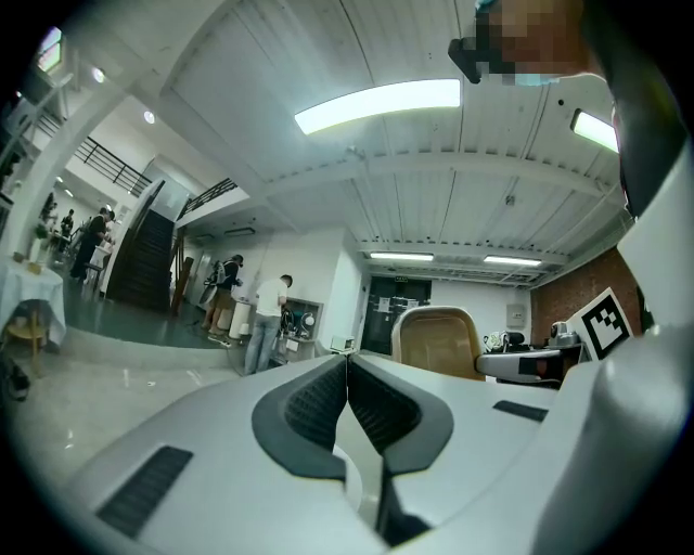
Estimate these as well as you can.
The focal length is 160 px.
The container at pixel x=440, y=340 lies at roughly 21 centimeters from the camera.
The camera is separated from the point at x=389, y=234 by 327 centimeters.
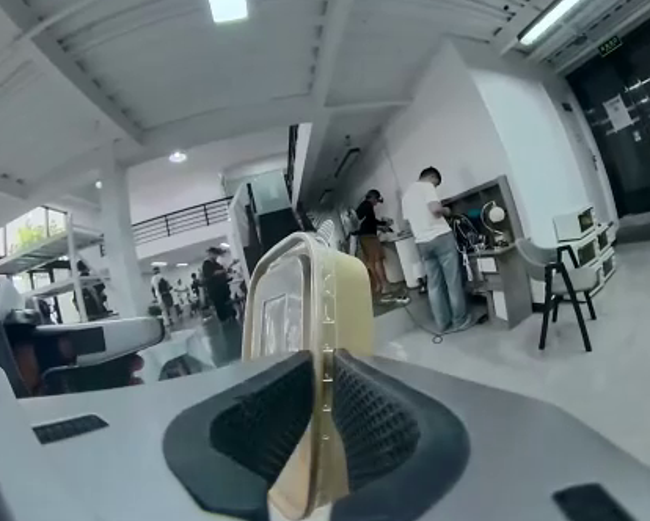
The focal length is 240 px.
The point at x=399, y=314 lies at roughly 260 centimeters from the camera.
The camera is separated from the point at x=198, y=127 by 217 centimeters.
